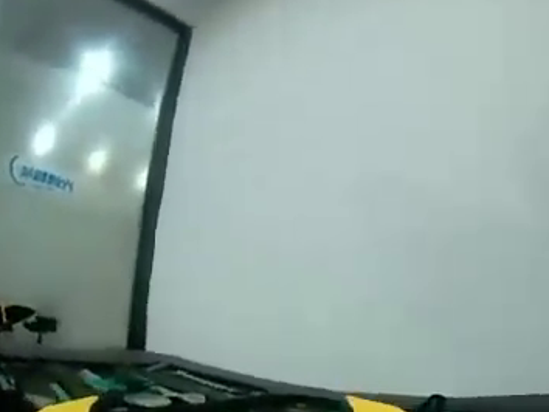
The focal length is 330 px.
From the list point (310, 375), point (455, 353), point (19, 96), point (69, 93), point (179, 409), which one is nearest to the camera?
point (179, 409)

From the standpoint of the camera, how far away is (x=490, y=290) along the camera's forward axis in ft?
1.57

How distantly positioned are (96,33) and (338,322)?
55.38 inches

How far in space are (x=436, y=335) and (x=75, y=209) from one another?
1.08 meters

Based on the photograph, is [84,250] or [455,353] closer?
[455,353]

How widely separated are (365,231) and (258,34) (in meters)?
0.87

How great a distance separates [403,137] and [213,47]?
99.5cm

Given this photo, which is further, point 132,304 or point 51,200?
point 132,304

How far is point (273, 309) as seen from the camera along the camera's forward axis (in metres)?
0.75

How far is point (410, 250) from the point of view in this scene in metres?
0.60

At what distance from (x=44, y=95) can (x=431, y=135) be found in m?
1.19

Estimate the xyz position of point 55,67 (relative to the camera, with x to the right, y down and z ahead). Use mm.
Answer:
(-785, -561, 950)

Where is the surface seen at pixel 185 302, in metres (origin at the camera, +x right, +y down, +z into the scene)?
(-0.271, 0.295, 0.945)

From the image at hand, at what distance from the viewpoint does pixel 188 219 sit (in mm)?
1051

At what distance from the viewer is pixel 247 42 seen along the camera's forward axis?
1.15 m

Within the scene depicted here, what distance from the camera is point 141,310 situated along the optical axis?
1.05 metres

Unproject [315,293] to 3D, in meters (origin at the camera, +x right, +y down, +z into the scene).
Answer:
(0.093, 0.189, 0.697)

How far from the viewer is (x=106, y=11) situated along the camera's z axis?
116.1cm

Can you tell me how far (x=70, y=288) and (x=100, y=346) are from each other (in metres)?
0.23

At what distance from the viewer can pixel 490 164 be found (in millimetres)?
537

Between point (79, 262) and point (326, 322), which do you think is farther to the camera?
point (79, 262)

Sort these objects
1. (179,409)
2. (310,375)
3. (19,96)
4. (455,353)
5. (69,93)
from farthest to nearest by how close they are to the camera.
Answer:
(69,93), (19,96), (310,375), (455,353), (179,409)

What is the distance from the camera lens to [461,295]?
50.9 centimetres
